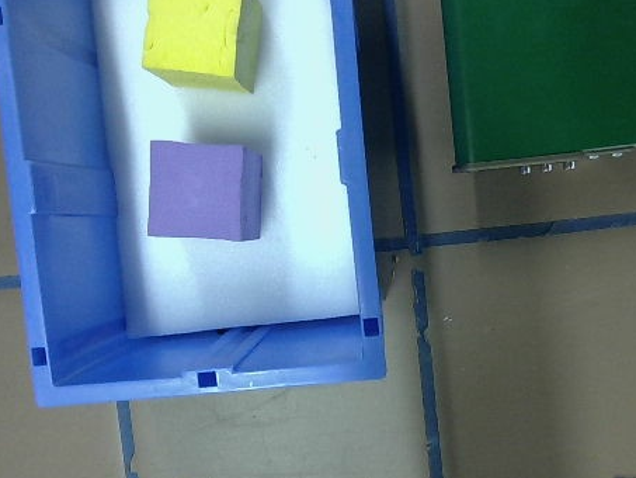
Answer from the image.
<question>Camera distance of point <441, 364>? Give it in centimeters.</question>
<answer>50.0</answer>
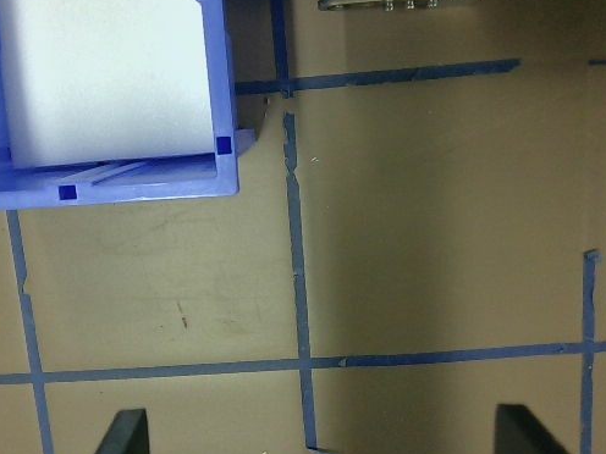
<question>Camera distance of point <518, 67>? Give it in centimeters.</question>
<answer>45.2</answer>
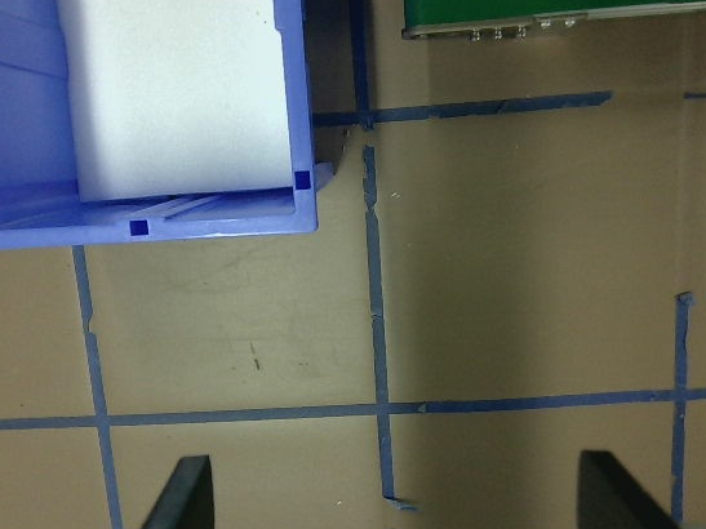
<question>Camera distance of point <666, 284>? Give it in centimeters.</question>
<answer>47.6</answer>
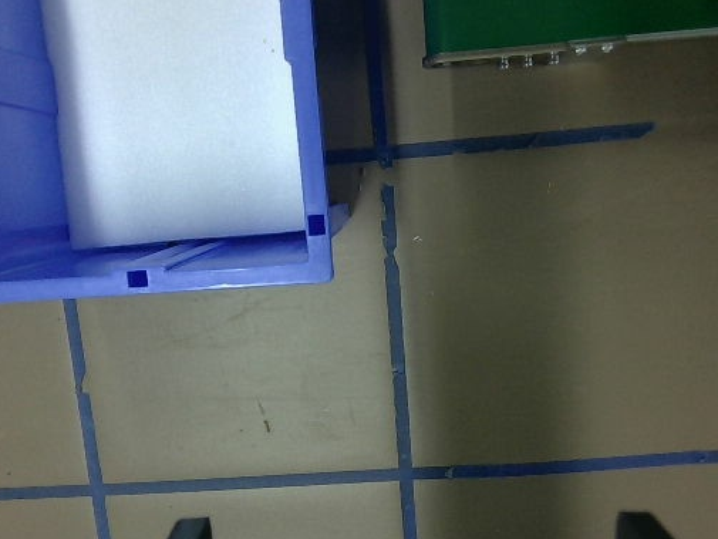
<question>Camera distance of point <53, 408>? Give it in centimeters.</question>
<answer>51.1</answer>
